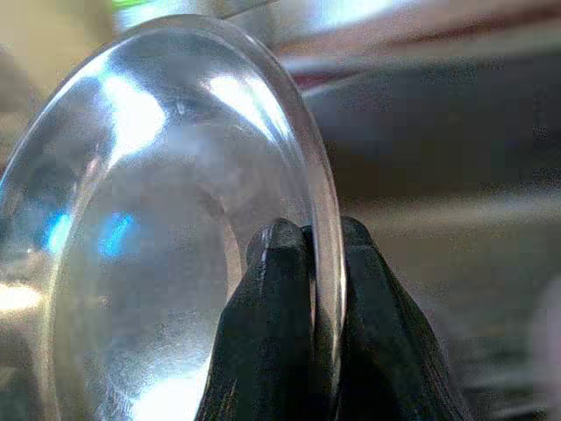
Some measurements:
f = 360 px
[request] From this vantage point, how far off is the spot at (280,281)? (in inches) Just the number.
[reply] 2.6
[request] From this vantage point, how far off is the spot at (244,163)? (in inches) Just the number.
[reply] 4.9
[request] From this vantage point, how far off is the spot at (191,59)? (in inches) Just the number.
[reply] 4.9
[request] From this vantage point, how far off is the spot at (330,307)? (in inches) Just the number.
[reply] 2.6
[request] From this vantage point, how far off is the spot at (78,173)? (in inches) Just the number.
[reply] 6.8
